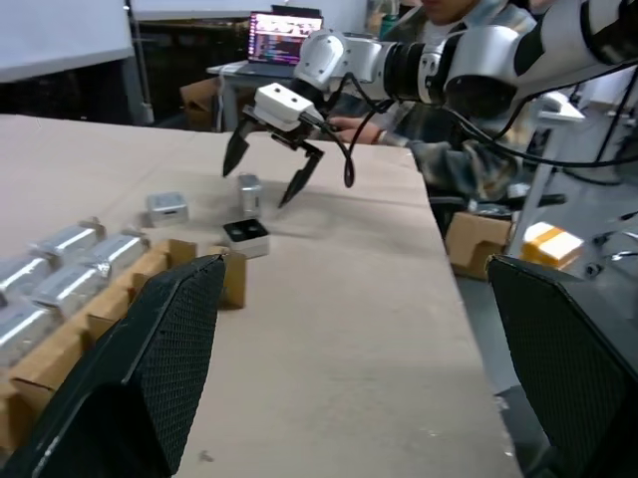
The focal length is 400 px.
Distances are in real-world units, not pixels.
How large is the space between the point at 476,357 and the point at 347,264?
0.145 metres

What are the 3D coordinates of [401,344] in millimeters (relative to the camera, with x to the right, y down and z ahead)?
(63, 77, 298)

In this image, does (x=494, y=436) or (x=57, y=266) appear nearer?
(x=494, y=436)

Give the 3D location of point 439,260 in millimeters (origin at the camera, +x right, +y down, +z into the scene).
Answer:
(123, 18, 401)

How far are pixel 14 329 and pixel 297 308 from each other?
7.44 inches

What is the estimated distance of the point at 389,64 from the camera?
1.401 feet

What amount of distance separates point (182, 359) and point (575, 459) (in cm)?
7.3

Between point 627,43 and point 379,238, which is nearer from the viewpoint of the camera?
point 627,43

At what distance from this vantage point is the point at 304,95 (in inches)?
17.56

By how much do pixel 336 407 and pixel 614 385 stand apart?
0.681 ft

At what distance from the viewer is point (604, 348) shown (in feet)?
0.204

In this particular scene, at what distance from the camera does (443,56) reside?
390mm

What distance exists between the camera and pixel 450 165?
0.815 metres

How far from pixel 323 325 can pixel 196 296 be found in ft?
0.777

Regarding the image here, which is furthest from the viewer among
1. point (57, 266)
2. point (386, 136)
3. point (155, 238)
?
point (386, 136)

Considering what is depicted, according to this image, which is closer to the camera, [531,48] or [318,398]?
[318,398]

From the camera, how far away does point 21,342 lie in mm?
226

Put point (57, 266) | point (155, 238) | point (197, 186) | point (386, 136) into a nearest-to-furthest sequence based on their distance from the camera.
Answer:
point (57, 266)
point (155, 238)
point (197, 186)
point (386, 136)

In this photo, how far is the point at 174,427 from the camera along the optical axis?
0.070 m

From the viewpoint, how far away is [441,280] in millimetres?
373

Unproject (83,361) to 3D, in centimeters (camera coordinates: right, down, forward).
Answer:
(-3.6, 1.8, 6.0)

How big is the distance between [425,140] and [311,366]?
0.728 metres

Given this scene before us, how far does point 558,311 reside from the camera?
0.073m
